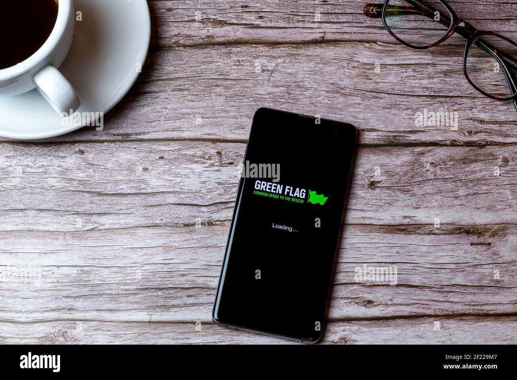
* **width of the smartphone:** 7.8 cm
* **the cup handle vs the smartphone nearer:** the cup handle
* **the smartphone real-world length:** 16.0 cm
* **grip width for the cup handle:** 1.7 cm
